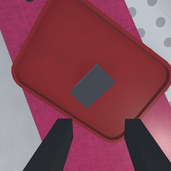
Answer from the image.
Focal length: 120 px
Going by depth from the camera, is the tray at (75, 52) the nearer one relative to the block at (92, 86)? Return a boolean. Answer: False
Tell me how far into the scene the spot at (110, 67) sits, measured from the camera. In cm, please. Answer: Around 20.9 cm.
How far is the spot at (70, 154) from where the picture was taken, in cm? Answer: Around 25.6 cm.
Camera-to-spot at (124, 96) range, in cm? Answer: Around 21.7 cm.
